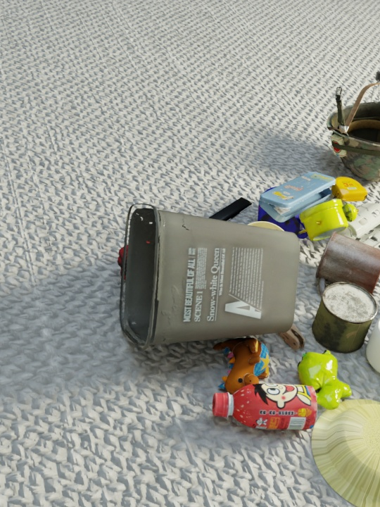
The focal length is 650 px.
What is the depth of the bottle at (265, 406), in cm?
87.9
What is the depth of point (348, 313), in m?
1.001
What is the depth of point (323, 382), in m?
0.937
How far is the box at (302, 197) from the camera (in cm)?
120.1
